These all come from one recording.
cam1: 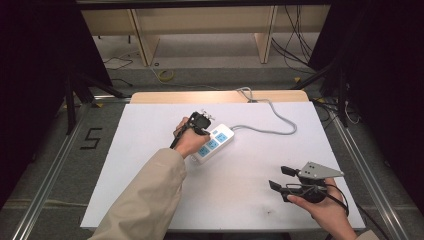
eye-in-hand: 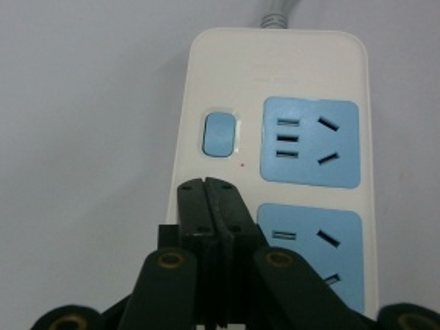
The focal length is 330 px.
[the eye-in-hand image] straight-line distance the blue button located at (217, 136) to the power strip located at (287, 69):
4.1 centimetres
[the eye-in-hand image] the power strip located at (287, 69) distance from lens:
13.3 centimetres
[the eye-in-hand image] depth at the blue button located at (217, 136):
12.7 centimetres
